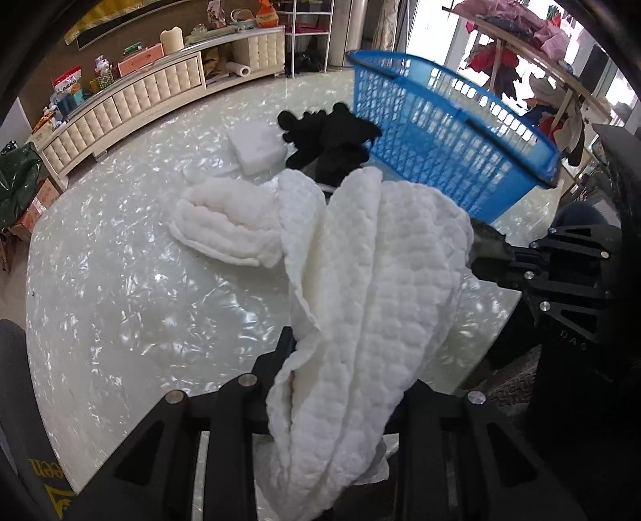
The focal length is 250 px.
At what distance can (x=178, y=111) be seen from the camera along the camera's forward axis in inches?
41.18

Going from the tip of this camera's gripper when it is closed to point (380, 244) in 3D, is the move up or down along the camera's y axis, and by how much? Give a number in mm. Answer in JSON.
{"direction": "up", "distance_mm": 43}

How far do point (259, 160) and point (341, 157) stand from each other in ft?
0.311

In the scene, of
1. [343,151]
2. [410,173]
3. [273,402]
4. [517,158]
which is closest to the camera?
[273,402]

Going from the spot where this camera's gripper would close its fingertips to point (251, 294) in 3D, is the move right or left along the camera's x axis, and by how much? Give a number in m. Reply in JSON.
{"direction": "left", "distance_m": 0.060}

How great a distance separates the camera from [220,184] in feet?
0.747

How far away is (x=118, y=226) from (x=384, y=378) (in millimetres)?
316

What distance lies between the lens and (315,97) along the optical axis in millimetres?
371

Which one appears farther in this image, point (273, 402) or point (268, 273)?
point (268, 273)

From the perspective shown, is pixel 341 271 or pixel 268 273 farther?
pixel 268 273

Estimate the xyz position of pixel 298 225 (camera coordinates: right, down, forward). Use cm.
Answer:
(-0.9, -1.5, 8.2)

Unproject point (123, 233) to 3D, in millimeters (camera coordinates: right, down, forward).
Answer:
(-232, -41, 213)

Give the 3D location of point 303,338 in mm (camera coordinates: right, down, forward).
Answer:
(-7, 23, 78)

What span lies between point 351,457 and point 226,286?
175 mm

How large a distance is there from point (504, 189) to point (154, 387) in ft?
1.123

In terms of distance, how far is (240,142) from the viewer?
0.260 m

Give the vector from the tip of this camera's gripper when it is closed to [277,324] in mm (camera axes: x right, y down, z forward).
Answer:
(-36, 10, 58)

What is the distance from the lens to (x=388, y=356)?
0.215 ft

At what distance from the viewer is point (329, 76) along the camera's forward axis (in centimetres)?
43.0

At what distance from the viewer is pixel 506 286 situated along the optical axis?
130 millimetres

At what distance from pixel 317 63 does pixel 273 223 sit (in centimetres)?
183.0

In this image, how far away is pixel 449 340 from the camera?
0.191 metres

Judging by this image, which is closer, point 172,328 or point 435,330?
point 435,330

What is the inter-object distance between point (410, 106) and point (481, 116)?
0.542ft

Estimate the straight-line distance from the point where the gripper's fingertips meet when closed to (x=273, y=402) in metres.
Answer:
0.065

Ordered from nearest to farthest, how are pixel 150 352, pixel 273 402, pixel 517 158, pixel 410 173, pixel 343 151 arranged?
pixel 273 402 < pixel 517 158 < pixel 150 352 < pixel 343 151 < pixel 410 173

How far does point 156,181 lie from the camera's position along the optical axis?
0.251 metres
